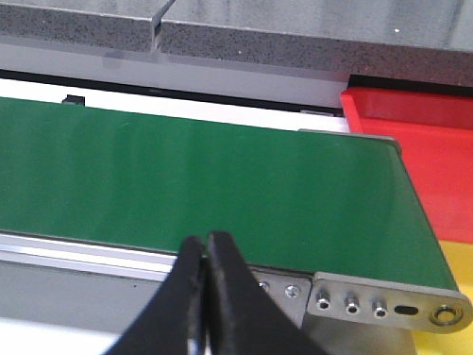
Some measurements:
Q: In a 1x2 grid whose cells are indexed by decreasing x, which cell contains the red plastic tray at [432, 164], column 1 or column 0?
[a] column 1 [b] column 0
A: [b]
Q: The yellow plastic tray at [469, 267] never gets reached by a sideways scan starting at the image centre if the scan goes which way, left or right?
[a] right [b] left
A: [b]
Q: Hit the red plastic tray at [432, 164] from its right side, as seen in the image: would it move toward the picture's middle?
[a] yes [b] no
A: [a]
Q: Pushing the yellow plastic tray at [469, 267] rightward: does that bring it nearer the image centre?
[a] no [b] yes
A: [a]
